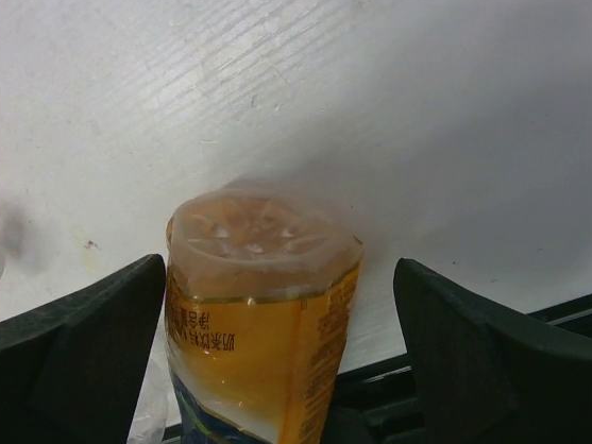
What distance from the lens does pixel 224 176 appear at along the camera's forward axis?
161 mm

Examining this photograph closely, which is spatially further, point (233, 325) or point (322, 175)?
point (322, 175)

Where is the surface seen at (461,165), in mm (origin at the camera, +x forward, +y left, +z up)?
(144, -57, 20)

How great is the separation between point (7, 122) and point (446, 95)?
17.3 cm

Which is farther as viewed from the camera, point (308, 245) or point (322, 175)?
point (322, 175)

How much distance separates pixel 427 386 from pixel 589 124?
0.096m

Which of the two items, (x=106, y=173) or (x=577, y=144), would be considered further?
(x=106, y=173)

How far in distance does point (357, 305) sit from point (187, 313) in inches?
3.10

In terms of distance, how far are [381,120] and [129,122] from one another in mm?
96

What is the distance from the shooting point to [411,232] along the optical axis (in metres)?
0.157

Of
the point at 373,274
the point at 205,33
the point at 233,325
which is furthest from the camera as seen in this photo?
the point at 373,274

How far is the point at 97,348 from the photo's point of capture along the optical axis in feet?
0.318

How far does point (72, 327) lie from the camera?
8.6 centimetres

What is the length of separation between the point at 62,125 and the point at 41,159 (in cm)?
2.0

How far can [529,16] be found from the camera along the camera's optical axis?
12.4cm

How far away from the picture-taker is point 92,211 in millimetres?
180

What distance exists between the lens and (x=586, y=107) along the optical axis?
0.428 ft

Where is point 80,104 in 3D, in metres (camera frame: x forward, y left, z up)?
(0.161, 0.085, 0.046)

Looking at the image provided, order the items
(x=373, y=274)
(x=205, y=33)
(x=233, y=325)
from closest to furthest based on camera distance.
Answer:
(x=233, y=325) < (x=205, y=33) < (x=373, y=274)

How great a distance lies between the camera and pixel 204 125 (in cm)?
15.5

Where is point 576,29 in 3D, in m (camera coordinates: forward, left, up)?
(0.123, -0.083, 0.057)

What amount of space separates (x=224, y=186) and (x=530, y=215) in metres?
0.112

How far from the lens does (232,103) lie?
0.150 meters
